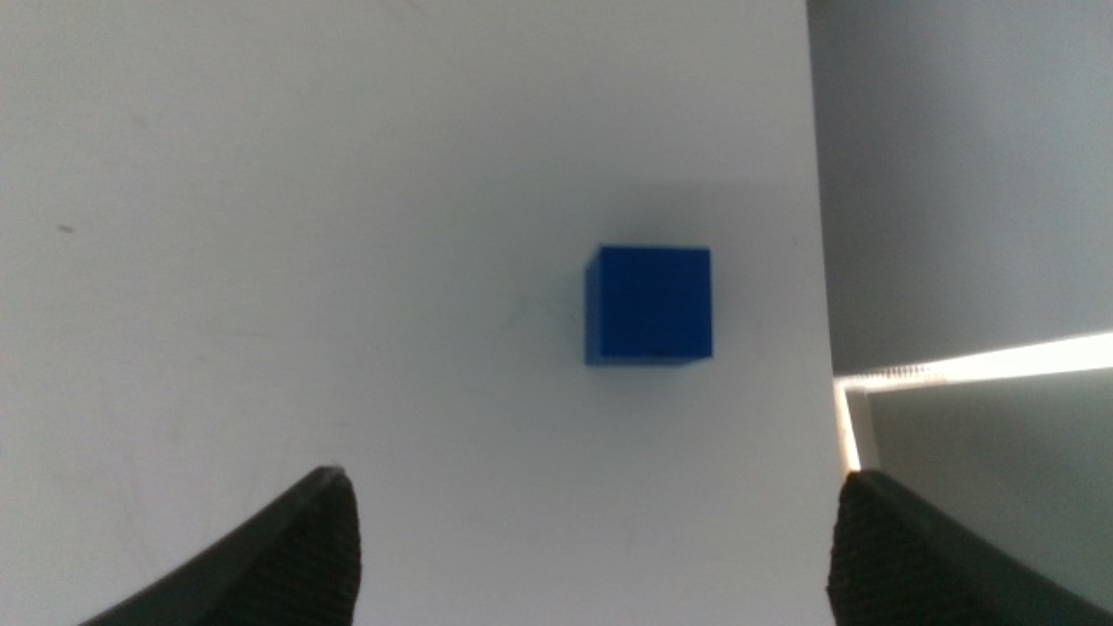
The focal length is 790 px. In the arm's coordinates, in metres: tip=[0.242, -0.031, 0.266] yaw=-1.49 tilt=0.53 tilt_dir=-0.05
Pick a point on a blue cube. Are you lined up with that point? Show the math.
Blue cube: pixel (647, 303)
Spot straight below the gripper: (529, 473)
Gap right in the image ≈ 0.047 m
Gap up in the image ≈ 0.072 m
Image right, in the arm's axes = (cos(yaw), sin(yaw)) = (cos(-1.49), sin(-1.49)) = (0.081, -0.997)
Image up, in the arm's axes = (-sin(yaw), cos(yaw)) = (0.997, 0.081)
Move = gap right × image right + gap up × image up = 0.047 × (0.081, -0.997) + 0.072 × (0.997, 0.081) = (0.076, -0.041) m
New position = tip + move = (0.242, -0.031) + (0.076, -0.041) = (0.318, -0.072) m
Length of the move = √(0.076² + (-0.041)²) = 0.086 m
Lined up (within 0.02 m)? 0.086 ≥ 0.02, so no
